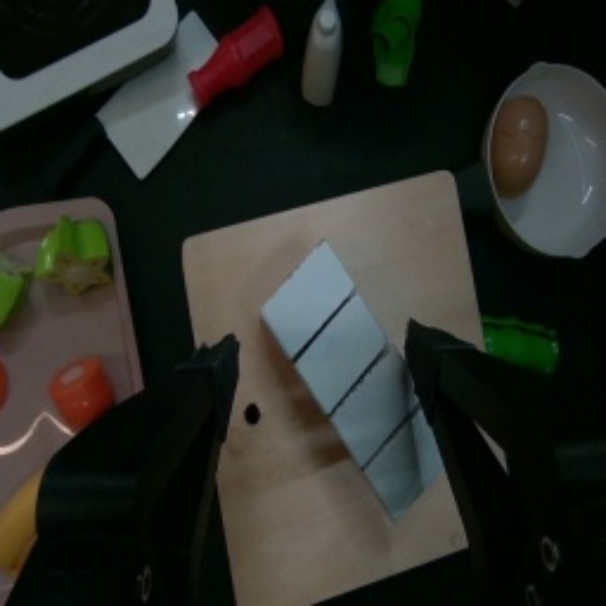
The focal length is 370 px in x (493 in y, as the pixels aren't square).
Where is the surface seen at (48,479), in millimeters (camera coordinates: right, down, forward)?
(-49, 25, 71)

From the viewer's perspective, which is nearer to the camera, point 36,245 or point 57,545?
point 57,545

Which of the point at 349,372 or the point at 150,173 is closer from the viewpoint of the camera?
the point at 349,372

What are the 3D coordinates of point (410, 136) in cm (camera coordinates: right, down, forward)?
(9.5, -11.1, 32.5)

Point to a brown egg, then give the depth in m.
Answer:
(514, 145), 0.300 m

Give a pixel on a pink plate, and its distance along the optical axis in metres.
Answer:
[72,320], 0.292 metres

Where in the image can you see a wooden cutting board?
(462, 237)

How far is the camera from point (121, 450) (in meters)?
0.076

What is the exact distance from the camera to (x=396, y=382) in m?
0.169

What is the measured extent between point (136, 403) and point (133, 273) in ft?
0.760

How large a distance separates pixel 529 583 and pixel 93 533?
0.092 m

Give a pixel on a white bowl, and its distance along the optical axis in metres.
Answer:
(557, 218), 0.331 metres

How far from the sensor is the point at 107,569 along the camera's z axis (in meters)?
0.067

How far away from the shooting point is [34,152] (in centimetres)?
30.1

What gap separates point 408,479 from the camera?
166mm

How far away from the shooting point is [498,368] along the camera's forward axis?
0.101 metres

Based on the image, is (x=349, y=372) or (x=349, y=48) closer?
(x=349, y=372)

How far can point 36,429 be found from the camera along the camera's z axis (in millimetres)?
283

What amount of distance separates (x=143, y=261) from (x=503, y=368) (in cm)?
27.6

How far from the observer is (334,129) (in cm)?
32.2

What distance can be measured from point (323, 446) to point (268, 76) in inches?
9.57
